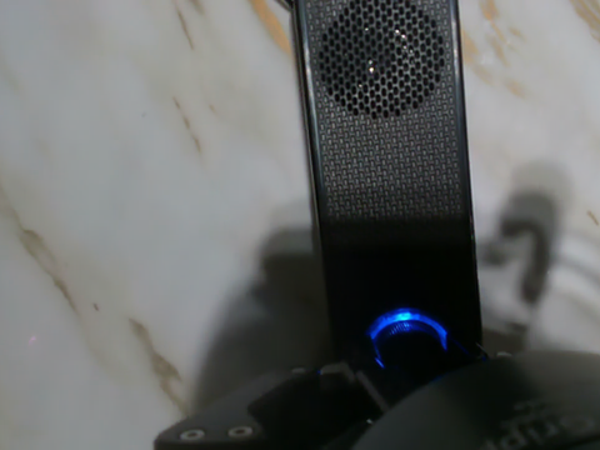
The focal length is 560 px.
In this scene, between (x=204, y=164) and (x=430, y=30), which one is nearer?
(x=430, y=30)

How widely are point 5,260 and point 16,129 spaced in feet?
0.214

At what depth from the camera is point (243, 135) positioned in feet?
0.889

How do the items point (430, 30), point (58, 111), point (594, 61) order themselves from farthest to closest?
point (58, 111) > point (594, 61) > point (430, 30)

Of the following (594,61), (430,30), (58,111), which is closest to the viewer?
(430,30)

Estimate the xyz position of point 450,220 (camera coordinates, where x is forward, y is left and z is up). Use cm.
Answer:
(21.3, -5.7, 0.2)

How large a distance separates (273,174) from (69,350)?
0.137m

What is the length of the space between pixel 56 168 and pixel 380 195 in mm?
163

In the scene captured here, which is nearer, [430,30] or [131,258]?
[430,30]

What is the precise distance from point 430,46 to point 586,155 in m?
0.106

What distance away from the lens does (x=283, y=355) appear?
28.2 cm

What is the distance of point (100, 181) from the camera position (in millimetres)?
279

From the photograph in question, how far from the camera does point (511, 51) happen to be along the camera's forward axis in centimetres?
25.8

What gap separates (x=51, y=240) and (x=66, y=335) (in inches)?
1.91

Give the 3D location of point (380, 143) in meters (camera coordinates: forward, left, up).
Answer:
(0.212, -0.030, 0.031)

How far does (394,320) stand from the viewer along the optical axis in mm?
217

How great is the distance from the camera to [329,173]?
21.4 cm

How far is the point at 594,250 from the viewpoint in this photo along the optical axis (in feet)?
0.866

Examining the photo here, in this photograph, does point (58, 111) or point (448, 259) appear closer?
point (448, 259)

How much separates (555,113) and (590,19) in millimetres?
44

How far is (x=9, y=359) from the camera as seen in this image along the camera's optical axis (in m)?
0.293

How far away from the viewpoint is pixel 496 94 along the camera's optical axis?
0.260 m

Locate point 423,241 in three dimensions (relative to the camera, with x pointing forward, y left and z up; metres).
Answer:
(0.215, -0.047, -0.006)
